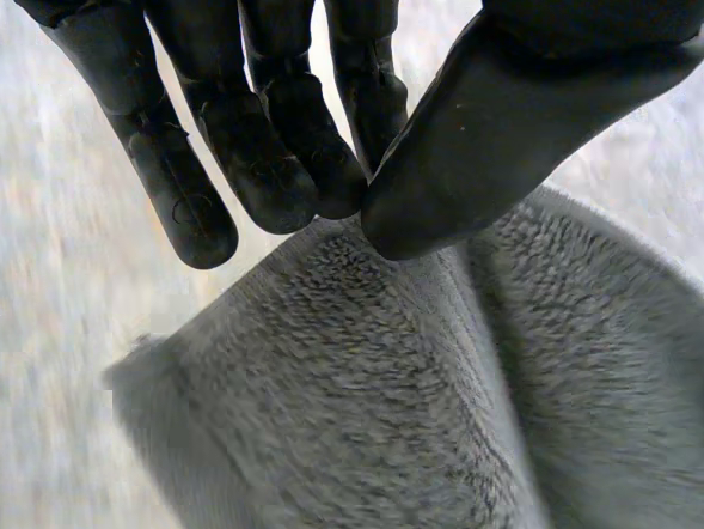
- distance from camera to pixel column 124, row 286 (centimetres): 53
- true distance pixel column 124, row 286 to pixel column 139, row 273 (centimetres): 2
- range to pixel column 89, row 466 (centimetres): 49
- pixel column 134, row 479 depth estimate (centimetres): 50
- real distance pixel column 96, row 417 to pixel column 14, row 274 (centimetres): 18
